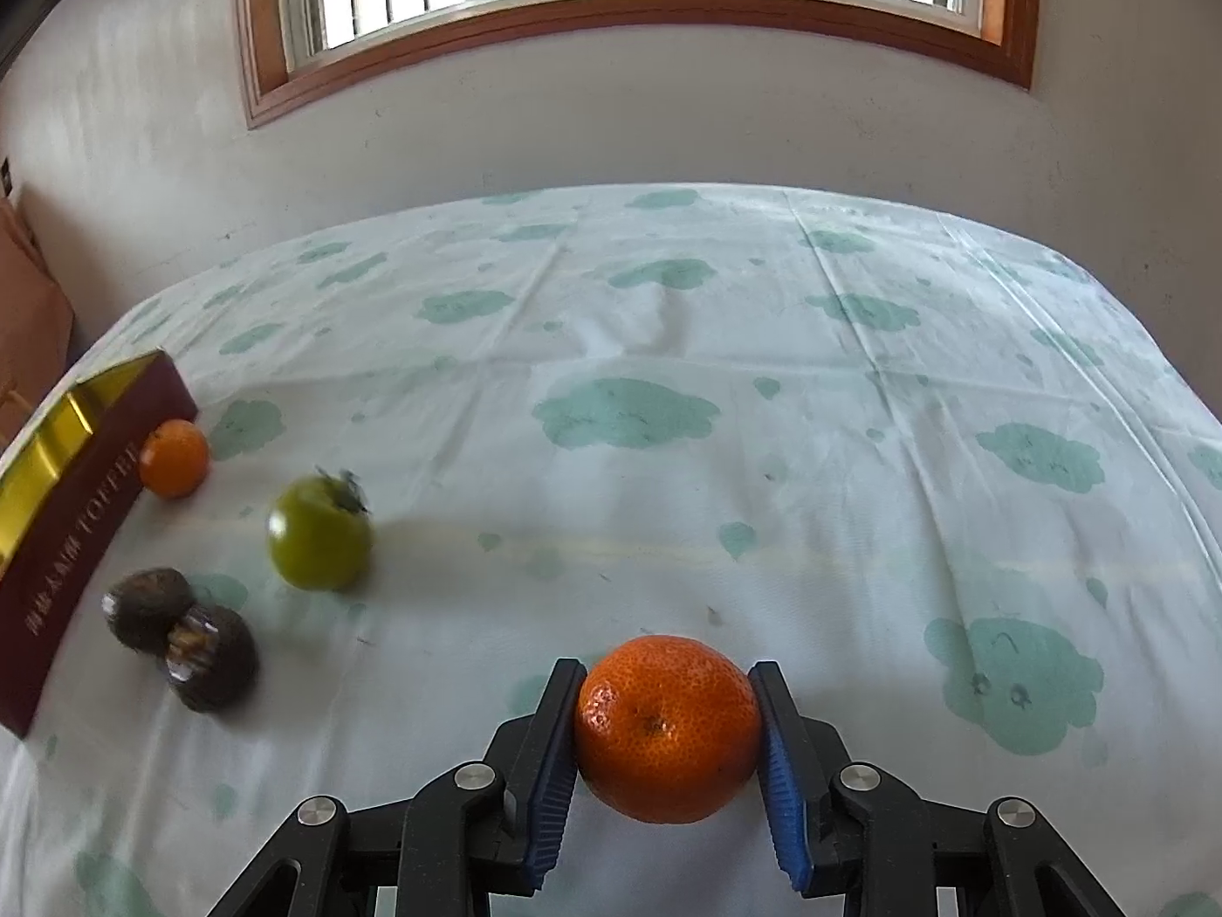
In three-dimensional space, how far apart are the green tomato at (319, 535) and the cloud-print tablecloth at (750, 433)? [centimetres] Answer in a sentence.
As the crow flies, the green tomato at (319, 535) to the cloud-print tablecloth at (750, 433) is 15.3cm.
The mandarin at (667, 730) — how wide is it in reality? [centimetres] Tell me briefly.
The estimated width of the mandarin at (667, 730) is 3.6cm.
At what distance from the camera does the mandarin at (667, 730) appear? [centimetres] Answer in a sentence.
In camera coordinates, the mandarin at (667, 730) has a depth of 9.2cm.
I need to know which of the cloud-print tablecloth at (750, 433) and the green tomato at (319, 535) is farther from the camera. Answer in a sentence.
For the cloud-print tablecloth at (750, 433) versus the green tomato at (319, 535), the deeper object is the cloud-print tablecloth.
